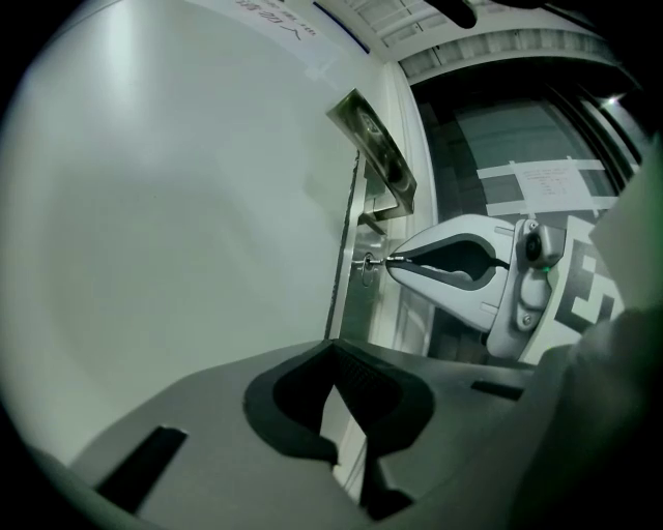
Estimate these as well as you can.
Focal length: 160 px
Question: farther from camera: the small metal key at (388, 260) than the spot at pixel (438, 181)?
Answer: No

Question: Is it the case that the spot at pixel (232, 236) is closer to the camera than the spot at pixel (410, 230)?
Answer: Yes

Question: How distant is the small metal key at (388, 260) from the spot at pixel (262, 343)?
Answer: 129 mm

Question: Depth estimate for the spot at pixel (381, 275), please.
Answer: 197 mm

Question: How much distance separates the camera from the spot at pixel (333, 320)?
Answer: 146 mm

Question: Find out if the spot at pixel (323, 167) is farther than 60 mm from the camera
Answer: Yes

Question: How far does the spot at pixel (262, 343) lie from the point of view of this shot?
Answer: 100 mm

